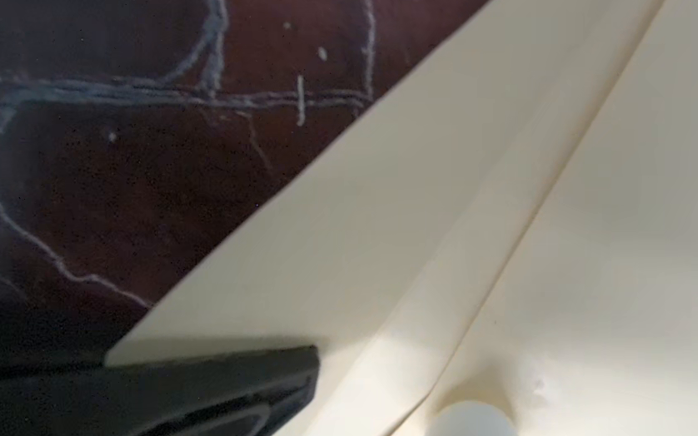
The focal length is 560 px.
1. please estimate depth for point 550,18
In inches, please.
About 4.2 inches from the camera.
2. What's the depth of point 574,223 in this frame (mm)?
I'd say 115 millimetres.
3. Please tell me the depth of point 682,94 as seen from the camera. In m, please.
It's roughly 0.103 metres from the lens.
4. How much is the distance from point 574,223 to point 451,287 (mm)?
The distance is about 30 millimetres.
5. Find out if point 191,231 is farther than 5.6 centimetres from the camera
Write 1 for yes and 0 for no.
1
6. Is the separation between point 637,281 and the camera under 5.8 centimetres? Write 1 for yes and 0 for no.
0
